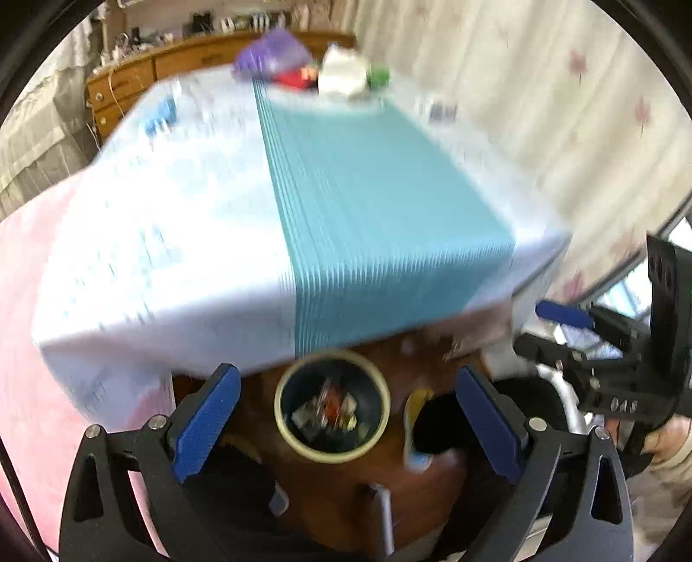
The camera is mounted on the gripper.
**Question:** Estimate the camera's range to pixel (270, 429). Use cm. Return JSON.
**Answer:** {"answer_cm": 67}

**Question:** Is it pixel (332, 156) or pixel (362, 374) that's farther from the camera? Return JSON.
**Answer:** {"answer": "pixel (362, 374)"}

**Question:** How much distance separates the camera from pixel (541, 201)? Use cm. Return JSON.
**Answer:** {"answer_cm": 31}

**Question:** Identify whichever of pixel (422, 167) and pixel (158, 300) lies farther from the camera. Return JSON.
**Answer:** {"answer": "pixel (422, 167)"}

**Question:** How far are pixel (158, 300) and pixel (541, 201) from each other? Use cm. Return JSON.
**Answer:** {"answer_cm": 48}

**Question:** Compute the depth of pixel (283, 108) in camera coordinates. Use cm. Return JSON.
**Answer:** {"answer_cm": 30}

